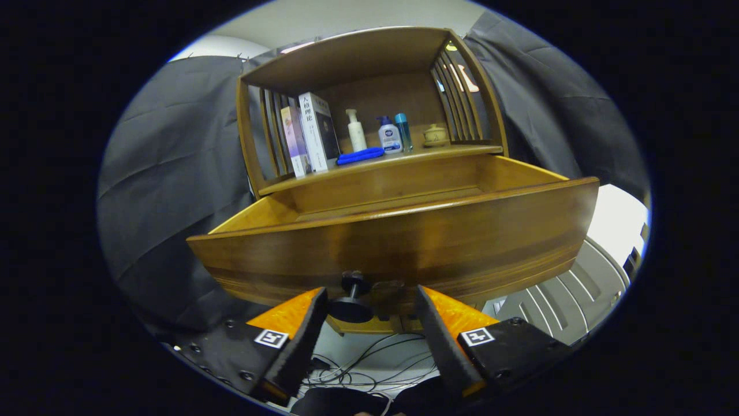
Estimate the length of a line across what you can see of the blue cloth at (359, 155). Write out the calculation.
Real size ≈ 13.5 cm
Opposite edges: (336, 161), (384, 150)
Apparent size = √((384 − 336)² + (161 − 150)²) = 49 px
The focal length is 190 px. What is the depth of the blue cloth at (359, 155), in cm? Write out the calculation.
Distance = focal length × real size / apparent size = 190 × 13.5 / 49 = 52.3 cm
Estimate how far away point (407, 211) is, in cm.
12.9
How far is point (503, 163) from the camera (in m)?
0.263
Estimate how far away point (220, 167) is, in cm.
68.4
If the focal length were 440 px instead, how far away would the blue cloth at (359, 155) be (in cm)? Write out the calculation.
Distance = focal length × real size / apparent size = 440 × 13.5 / 49 = 121.2 cm
